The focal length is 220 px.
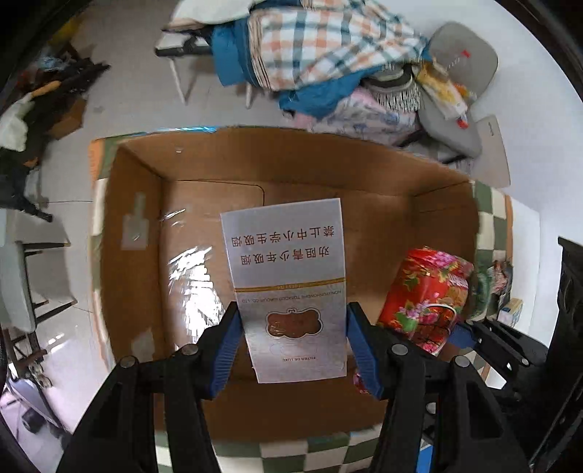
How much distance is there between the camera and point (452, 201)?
200mm

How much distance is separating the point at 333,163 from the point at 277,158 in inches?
2.02

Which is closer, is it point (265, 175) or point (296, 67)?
point (265, 175)

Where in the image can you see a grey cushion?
(463,62)

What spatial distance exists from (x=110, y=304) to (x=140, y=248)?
2.60 inches

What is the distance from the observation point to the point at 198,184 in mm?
220

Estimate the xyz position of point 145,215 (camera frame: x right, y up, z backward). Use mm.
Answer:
(-145, 31, -183)

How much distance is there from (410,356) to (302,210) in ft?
0.24

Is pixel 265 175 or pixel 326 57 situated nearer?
pixel 265 175

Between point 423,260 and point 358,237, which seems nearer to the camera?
point 423,260

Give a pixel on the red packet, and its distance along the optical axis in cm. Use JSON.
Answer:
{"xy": [426, 291], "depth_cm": 11.5}

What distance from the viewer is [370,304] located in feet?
0.86

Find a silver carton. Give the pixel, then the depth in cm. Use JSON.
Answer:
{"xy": [288, 262], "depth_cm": 10.3}

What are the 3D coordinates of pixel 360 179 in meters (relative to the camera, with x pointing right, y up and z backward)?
(0.071, 0.072, -0.221)

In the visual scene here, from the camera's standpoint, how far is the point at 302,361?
4.58 inches

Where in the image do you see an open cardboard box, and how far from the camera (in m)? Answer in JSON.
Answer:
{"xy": [139, 204], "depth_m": 0.168}

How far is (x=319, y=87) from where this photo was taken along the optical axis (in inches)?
23.23

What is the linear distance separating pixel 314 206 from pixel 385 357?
2.72 inches

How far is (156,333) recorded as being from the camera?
0.655 ft

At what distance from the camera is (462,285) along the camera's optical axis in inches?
4.63

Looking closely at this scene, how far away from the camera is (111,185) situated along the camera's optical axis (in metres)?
0.12
